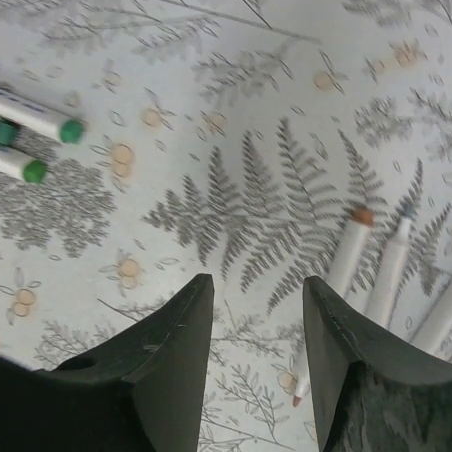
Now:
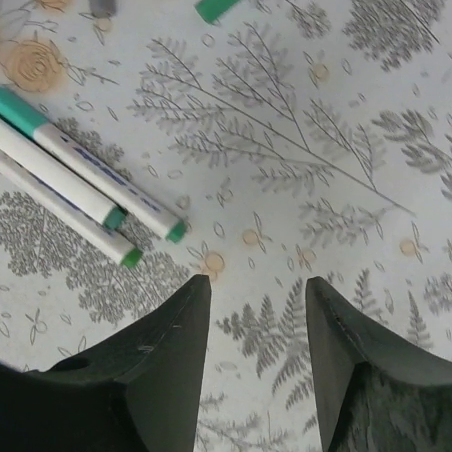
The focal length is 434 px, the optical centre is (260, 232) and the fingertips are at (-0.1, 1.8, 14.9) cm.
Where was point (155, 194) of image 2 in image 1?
[41, 99]
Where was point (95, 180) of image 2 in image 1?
out of view
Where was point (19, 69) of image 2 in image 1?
out of view
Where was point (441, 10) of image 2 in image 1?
out of view
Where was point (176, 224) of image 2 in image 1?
[67, 121]
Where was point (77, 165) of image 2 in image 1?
out of view
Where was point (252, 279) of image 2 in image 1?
[166, 162]
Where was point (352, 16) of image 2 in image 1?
out of view
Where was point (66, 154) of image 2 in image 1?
out of view
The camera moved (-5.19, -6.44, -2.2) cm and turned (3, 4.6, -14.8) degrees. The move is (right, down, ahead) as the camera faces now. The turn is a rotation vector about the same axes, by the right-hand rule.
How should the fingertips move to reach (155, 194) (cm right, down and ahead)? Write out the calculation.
Same point in image 1: (41, 99)
Lens distortion: small
With the camera's turn undone = (41, 99) rotated by (-3, -4.6, 14.8) degrees = (40, 61)
Disparity in y = 61 - 194 = -133 px
Pixels from centre = 61 - 232 = -171 px
Depth = (focal length * move down - pixels from centre * move ahead) / disparity = (434 * (-6.44) - (-171) * (-2.2)) / (-133) = (-2794.96 - 376.2) / (-133) = -3171.16 / (-133) = 23.8 cm
Right of the camera = (x - centre x) * depth / focal length = (155 - 260) * 23.8 / 434 = -5.8 cm
Down from the camera = (y - centre y) * depth / focal length = (194 - 232) * 23.8 / 434 = -2.1 cm
From the fingertips = (right, down, depth) - fingertips = (-5.8, -2.1, 23.8) - (-0.1, 1.8, 14.9) = (-5.7, -3.9, 8.9) cm
Between the fingers? no
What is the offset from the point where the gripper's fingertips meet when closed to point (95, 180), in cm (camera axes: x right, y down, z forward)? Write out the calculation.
Same point in image 1: out of view, so can't triangulate
Depth by eye: about 22.4 cm
Right of the camera = (x - centre x) * depth / focal length = (95 - 260) * 22.4 / 434 = -8.5 cm
Down from the camera = (y - centre y) * depth / focal length = (180 - 232) * 22.4 / 434 = -2.7 cm
From the fingertips = (right, down, depth) - fingertips = (-8.5, -2.7, 22.4) - (-0.1, 1.8, 14.9) = (-8.4, -4.5, 7.5) cm
Between the fingers? no
